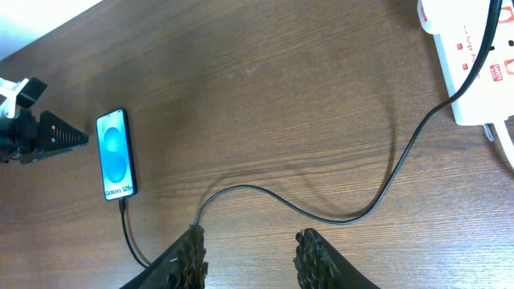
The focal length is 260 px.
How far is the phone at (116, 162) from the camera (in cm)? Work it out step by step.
Actual span ≈ 15.6 cm
Endpoints: (110, 113), (121, 196)
Span in the image = √((121 − 110)² + (196 − 113)²) = 84 px
Depth = focal length × actual span ÷ span in the image = 260 × 15.6 ÷ 84 = 48.3 cm
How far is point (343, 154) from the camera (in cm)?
33.1
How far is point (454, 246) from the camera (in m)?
0.28
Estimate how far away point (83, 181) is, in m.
0.51
